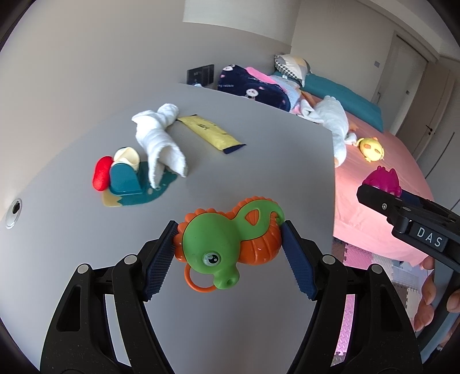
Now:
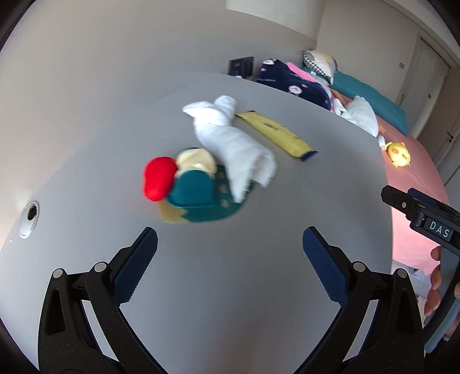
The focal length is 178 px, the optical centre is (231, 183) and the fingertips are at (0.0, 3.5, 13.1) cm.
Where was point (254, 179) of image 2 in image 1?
[173, 169]
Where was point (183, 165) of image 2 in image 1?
[115, 160]
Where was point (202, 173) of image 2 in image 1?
[126, 165]
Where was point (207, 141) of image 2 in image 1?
[142, 142]
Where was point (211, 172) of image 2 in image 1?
[134, 165]
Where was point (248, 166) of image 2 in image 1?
[155, 157]
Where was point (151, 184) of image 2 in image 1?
[97, 177]
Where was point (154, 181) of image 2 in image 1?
[98, 175]
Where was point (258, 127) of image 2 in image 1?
[193, 128]
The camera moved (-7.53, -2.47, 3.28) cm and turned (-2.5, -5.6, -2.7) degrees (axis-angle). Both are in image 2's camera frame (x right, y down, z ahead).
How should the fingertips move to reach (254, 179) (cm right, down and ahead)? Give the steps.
Same point in image 1: (173, 169)
Lens distortion: small
Corrected for the turn = (173, 169) rotated by (2.5, 5.6, 2.7) degrees = (192, 159)
Parallax in x = 192 − 254 = -62 px
Pixels from centre = 192 − 231 = -39 px
Depth = (focal length × move right − pixels from centre × move ahead) / parallax = (178 × (-7.53) − (-39) × 3.28) / (-62) = (-1340.34 − (-127.92)) / (-62) = -1212.42 / (-62) = 19.6 cm
Right of the camera = (x − centre x) × depth / focal length = (254 − 231) × 19.6 / 178 = 2.5 cm
Down from the camera = (y − centre y) × depth / focal length = (179 − 183) × 19.6 / 178 = -0.4 cm
From the fingertips = (right, down, depth) − fingertips = (2.5, -0.4, 19.6) − (0.0, 3.5, 13.1) = (2.5, -3.9, 6.5) cm
Between the fingers? no
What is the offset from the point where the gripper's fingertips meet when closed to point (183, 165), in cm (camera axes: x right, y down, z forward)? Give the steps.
Same point in image 1: (115, 160)
Lens distortion: too large to triangulate
Depth ≈ 16.0 cm
Right of the camera = (x − centre x) × depth / focal length = (183 − 231) × 16.0 / 178 = -4.3 cm
Down from the camera = (y − centre y) × depth / focal length = (165 − 183) × 16.0 / 178 = -1.6 cm
From the fingertips = (right, down, depth) − fingertips = (-4.3, -1.6, 16.0) − (0.0, 3.5, 13.1) = (-4.3, -5.1, 2.9) cm
Between the fingers? no
